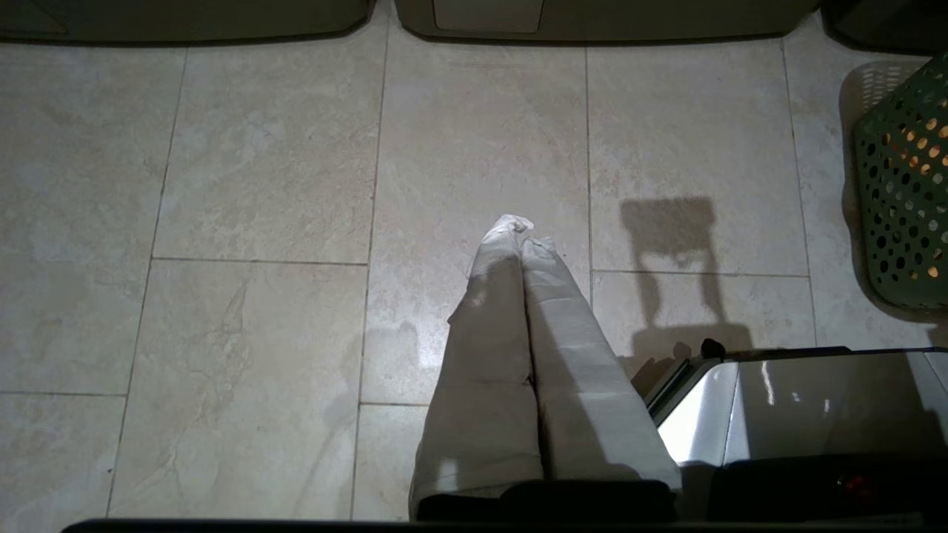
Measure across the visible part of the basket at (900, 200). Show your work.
True size ≈ 33.1 cm
Edge pixels: (900, 84), (900, 306)
Size in the image = 306 − 84 = 222 px
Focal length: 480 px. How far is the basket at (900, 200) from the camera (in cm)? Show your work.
Distance from the camera = focal length × true size / size in the image = 480 × 33.1 / 222 = 71.6 cm
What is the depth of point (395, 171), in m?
0.818
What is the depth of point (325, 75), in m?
0.856
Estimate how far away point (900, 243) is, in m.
0.690
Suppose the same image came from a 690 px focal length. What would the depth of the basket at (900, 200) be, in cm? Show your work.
Distance from the camera = focal length × true size / size in the image = 690 × 33.1 / 222 = 102.9 cm
